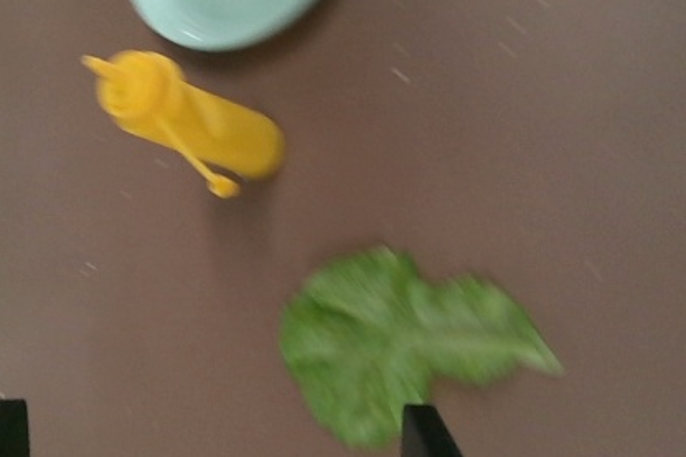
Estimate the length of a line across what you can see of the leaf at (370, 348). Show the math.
Physical size ≈ 14.2 cm
Opposite edges: (298, 379), (503, 293)
Size in the image = √((503 − 298)² + (379 − 293)²) = 222 px
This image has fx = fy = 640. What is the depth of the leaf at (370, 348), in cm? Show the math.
Distance = focal length × physical size ÷ size in the image = 640 × 14.2 ÷ 222 = 40.9 cm
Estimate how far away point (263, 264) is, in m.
0.452
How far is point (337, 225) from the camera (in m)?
0.429
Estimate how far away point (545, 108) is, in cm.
37.3
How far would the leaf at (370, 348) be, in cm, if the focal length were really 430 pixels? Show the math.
Distance = focal length × physical size ÷ size in the image = 430 × 14.2 ÷ 222 = 27.5 cm
